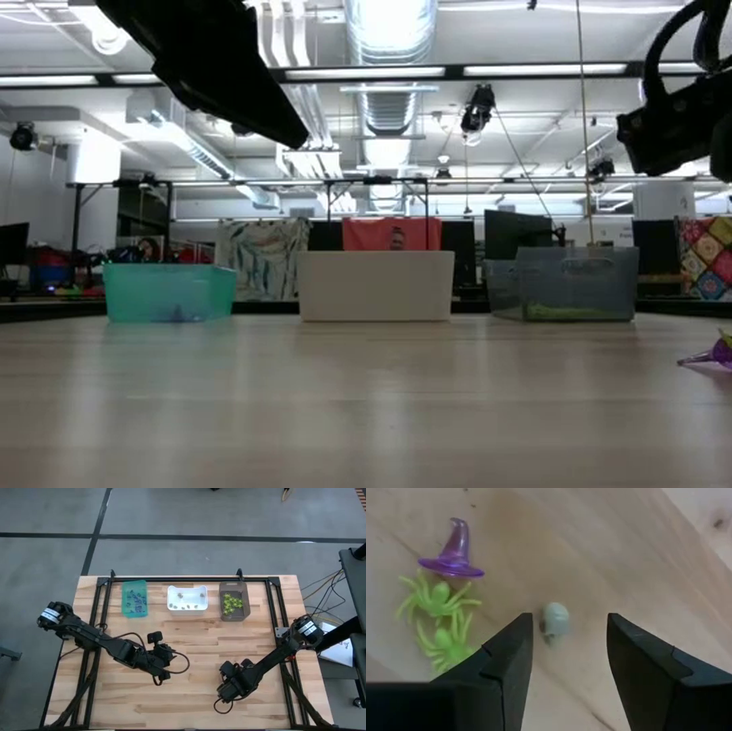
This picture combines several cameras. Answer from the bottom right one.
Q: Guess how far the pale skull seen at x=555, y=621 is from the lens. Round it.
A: 12 centimetres
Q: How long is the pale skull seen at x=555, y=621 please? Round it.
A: 2 centimetres
